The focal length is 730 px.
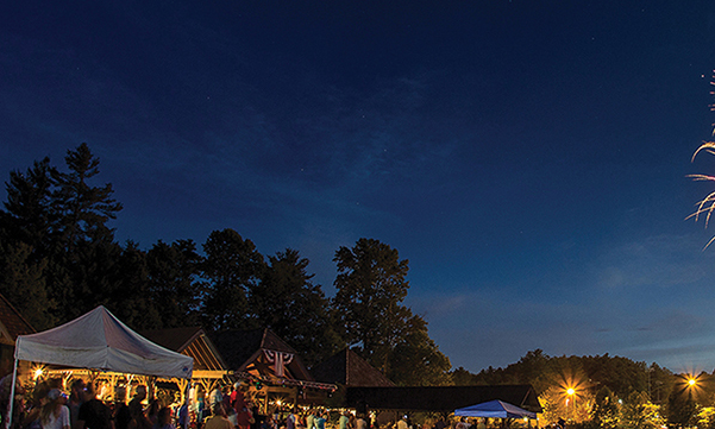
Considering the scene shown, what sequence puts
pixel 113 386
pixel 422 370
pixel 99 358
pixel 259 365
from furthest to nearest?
1. pixel 422 370
2. pixel 259 365
3. pixel 113 386
4. pixel 99 358

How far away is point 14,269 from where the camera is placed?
128ft

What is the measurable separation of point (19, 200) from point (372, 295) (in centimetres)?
2541

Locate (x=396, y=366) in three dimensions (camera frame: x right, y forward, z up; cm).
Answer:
(319, 5755, -1213)

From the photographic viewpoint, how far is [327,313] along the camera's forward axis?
59.8 metres

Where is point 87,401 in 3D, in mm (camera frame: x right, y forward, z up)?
(-3842, 11428, -2783)

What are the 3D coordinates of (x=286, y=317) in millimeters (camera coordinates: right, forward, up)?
(-5384, 59980, -8432)

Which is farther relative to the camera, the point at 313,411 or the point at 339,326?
the point at 339,326

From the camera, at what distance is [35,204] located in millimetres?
56390

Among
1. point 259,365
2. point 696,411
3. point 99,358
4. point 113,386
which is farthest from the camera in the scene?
point 696,411

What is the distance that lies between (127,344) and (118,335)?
0.69 ft

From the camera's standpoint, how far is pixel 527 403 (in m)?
29.2

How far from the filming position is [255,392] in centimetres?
2981

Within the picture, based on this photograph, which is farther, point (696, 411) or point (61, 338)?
point (696, 411)

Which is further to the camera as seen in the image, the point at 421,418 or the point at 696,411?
the point at 696,411

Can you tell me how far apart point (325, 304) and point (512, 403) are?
32.5 meters

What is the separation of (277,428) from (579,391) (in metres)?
35.6

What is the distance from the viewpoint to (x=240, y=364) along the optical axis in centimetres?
3741

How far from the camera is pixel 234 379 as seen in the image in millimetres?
27835

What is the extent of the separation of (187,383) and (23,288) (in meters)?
18.0

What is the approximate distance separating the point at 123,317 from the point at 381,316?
19.1 m

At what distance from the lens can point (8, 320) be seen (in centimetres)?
3428

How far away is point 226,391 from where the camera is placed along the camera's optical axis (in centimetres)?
2488
